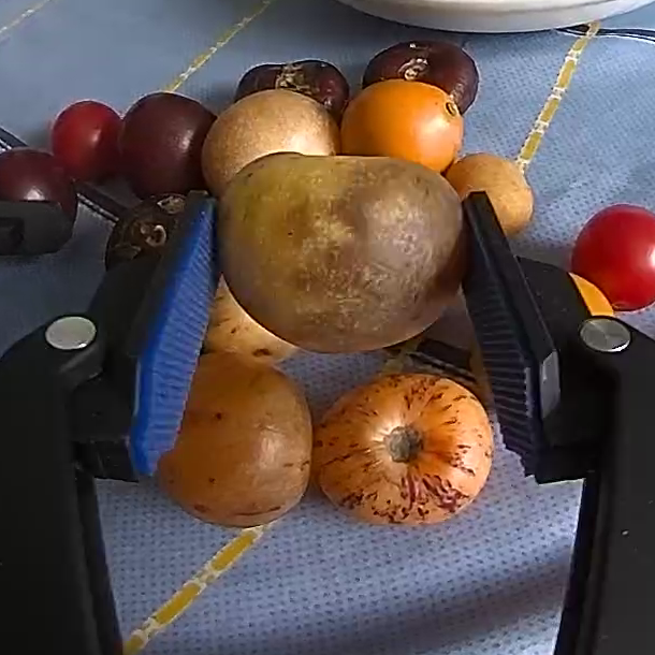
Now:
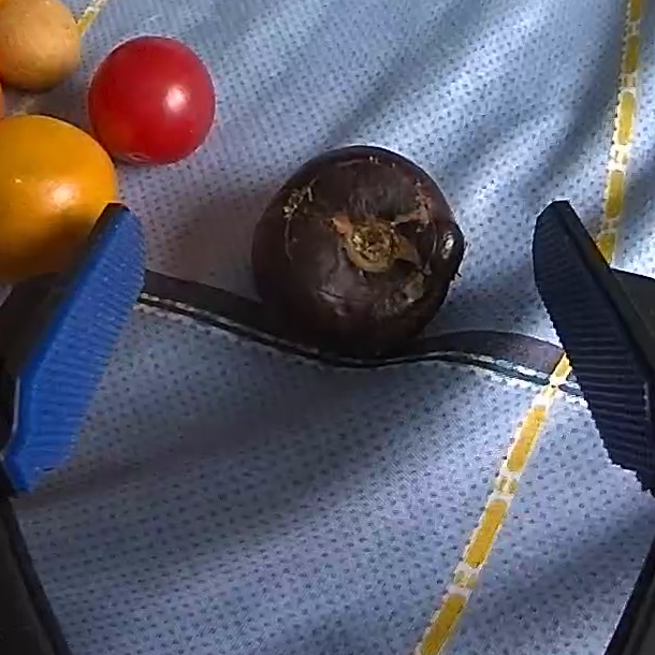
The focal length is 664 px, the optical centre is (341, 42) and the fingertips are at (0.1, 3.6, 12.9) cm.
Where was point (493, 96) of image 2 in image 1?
out of view
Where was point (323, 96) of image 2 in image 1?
out of view
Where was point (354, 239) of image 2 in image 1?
out of view
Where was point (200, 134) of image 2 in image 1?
out of view
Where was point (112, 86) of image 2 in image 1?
[601, 245]
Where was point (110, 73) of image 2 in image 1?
[597, 234]
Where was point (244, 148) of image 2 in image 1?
out of view
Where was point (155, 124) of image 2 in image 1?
[641, 277]
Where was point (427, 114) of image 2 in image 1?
out of view
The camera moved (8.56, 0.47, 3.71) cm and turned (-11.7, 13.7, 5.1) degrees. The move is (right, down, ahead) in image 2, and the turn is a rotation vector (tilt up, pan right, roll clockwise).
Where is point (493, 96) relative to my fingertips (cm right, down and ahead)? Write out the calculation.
Match in image 1: out of view, so can't triangulate
Depth by eye ≈ 16.4 cm
Right of the camera = (x - centre x) × depth / focal length = (493 - 341) × 16.4 / 664 = 3.8 cm
Down from the camera = (y - centre y) × depth / focal length = (96 - 42) × 16.4 / 664 = 1.3 cm
From the fingertips = (right, down, depth) - fingertips = (3.8, 1.3, 16.4) - (0.1, 3.6, 12.9) = (3.7, -2.3, 3.5) cm
Between the fingers? no
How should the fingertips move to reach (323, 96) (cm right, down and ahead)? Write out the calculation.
Match in image 1: out of view, so can't triangulate
Depth by eye ≈ 16.8 cm
Right of the camera = (x - centre x) × depth / focal length = (323 - 341) × 16.8 / 664 = -0.5 cm
Down from the camera = (y - centre y) × depth / focal length = (96 - 42) × 16.8 / 664 = 1.4 cm
From the fingertips = (right, down, depth) - fingertips = (-0.5, 1.4, 16.8) - (0.1, 3.6, 12.9) = (-0.6, -2.2, 3.9) cm
Between the fingers? no
